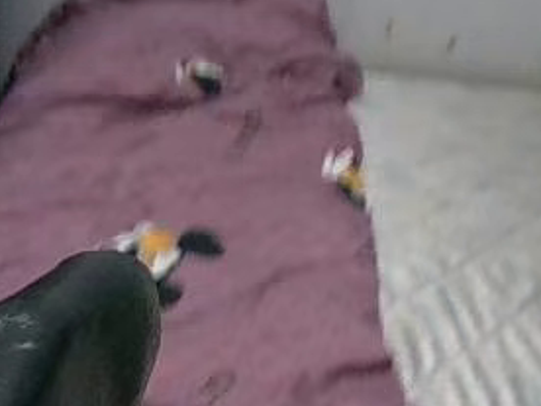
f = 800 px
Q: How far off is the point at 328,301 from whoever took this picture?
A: 73.8 cm
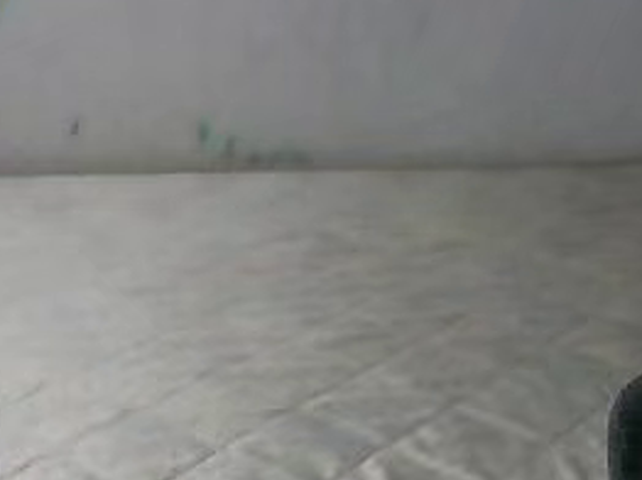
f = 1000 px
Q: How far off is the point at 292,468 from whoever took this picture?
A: 77.4 cm
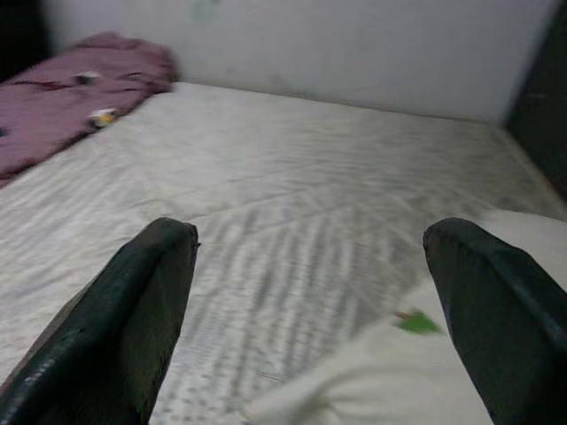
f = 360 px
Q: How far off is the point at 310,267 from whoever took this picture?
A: 64.3 cm
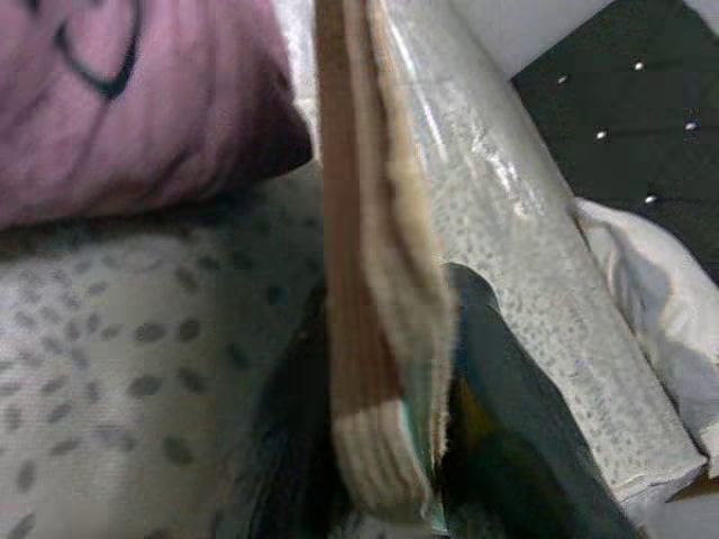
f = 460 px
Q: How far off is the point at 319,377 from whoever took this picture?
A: 6.2 cm
